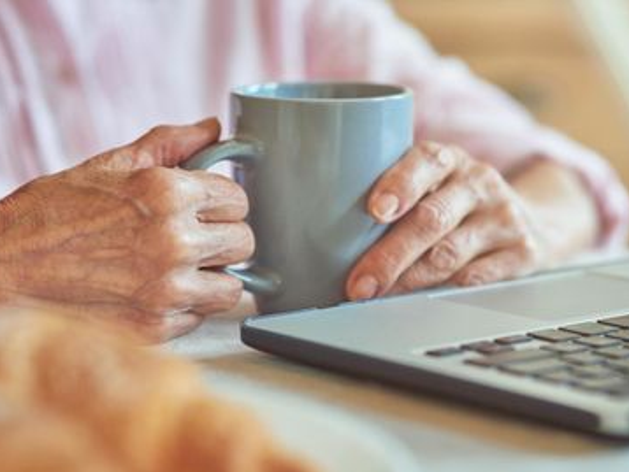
A gripper closing on the gray ceramic mug at (310,181) needs an opening of about 8.0cm.
Depth-wise, of the croissant at (134,411) and the laptop trackpad, the nearer is the croissant.
Measured in 3D, the distance from the laptop keyboard at (575,353) to the laptop trackpad at (568,297) is 12.9cm.
